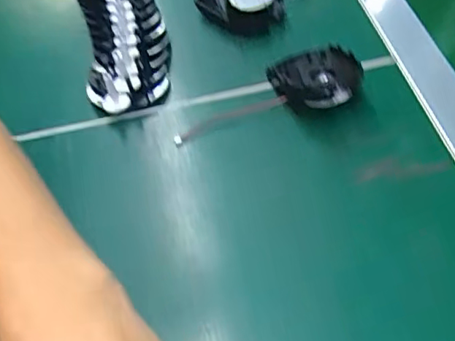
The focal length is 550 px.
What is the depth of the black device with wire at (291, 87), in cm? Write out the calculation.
Edges: (174, 137), (361, 87)
Physical size: about 14.5 cm
Size in pixels = sqrt((361 - 174)^2 + (137 - 87)^2) = 194 px
Depth = focal length * physical size / size in pixels = 550 * 14.5 / 194 = 41.1 cm
